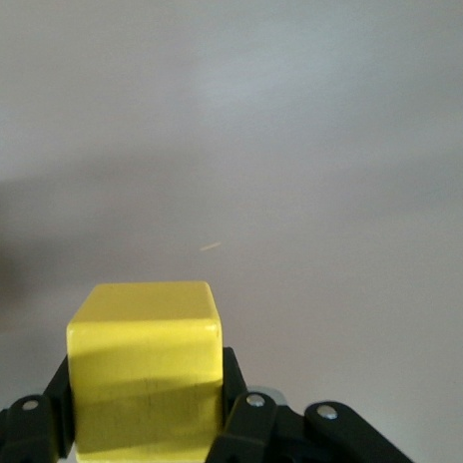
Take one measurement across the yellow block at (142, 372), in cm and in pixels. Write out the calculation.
Physical size ≈ 4.7 cm
Endpoints: (70, 375), (222, 370)
Size in the image = √((222 - 70)² + (375 - 370)²) = 152 px
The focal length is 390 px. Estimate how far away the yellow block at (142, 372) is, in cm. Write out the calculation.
Distance from the camera = focal length × physical size / size in the image = 390 × 4.7 / 152 = 12.1 cm
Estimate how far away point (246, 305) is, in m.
0.475
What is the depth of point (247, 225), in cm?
44.9
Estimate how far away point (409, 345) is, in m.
0.489
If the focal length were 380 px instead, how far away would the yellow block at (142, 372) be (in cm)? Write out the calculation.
Distance from the camera = focal length × physical size / size in the image = 380 × 4.7 / 152 = 11.8 cm
